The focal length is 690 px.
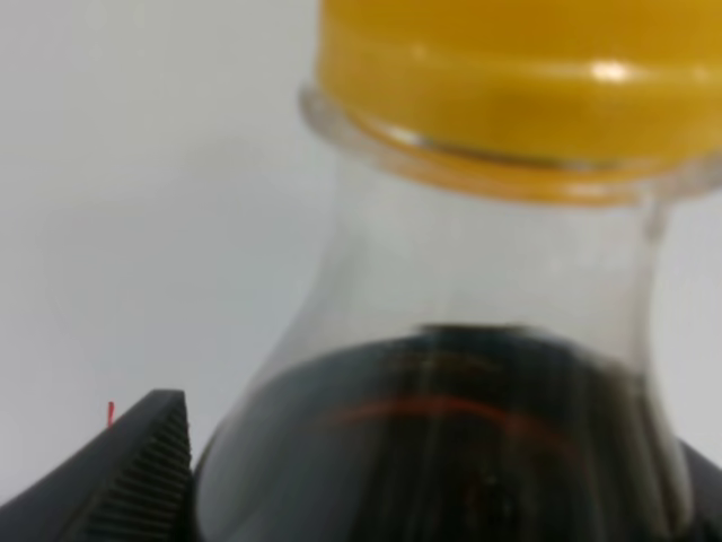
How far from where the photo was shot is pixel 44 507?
0.268 feet

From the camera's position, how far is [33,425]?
269mm

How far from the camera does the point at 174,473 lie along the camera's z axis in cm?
12.4

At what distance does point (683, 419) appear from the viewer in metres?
0.280

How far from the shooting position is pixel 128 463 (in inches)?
3.85
